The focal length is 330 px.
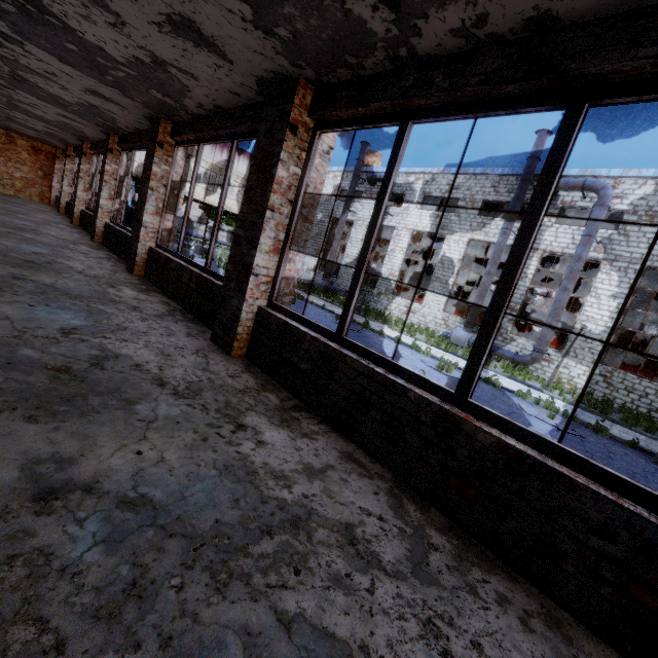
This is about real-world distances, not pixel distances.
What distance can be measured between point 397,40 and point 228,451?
131 inches

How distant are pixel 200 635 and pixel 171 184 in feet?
24.9

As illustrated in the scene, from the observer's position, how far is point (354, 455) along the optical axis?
107 inches

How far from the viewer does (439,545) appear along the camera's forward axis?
2.02 m

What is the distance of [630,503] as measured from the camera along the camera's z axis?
1.73 meters

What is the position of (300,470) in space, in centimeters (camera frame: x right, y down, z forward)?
(-20, 100, 233)

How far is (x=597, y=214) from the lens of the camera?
1630cm

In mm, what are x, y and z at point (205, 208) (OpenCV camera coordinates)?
(-20629, -20115, 54781)

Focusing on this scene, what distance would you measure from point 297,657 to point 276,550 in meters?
0.46

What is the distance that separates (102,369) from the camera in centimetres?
287

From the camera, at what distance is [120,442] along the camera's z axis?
6.79ft

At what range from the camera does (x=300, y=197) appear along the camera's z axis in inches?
152

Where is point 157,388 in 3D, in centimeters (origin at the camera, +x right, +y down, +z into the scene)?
(-148, 51, 284)

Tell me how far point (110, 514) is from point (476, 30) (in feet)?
11.9

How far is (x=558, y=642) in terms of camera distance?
1624 millimetres

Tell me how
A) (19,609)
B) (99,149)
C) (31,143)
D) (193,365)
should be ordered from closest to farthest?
(19,609), (193,365), (99,149), (31,143)

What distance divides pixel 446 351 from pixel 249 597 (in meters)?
17.4

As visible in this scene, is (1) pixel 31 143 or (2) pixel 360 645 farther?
(1) pixel 31 143

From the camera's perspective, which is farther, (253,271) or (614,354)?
(614,354)

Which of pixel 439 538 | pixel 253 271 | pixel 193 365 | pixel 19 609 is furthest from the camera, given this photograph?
pixel 253 271

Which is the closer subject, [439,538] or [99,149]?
[439,538]

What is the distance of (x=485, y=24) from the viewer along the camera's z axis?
2.16 m

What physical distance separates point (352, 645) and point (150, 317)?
448 cm
